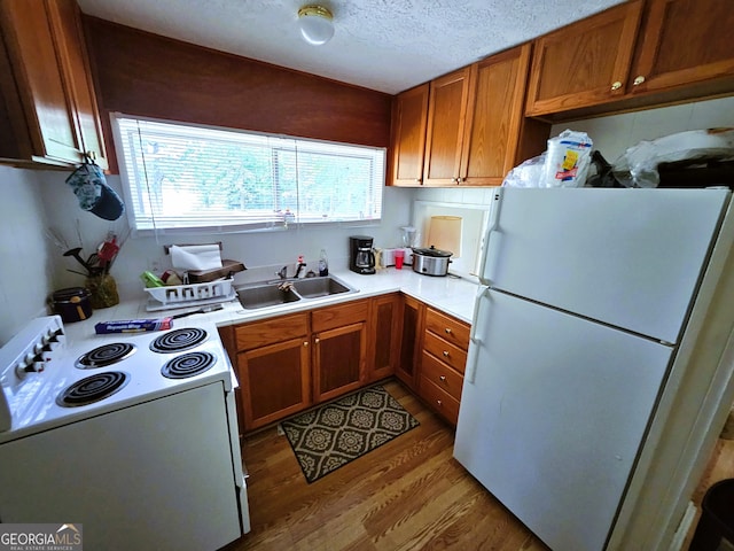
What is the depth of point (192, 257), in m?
1.737
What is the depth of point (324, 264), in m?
2.283
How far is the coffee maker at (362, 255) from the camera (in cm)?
235.2
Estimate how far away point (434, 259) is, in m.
2.326
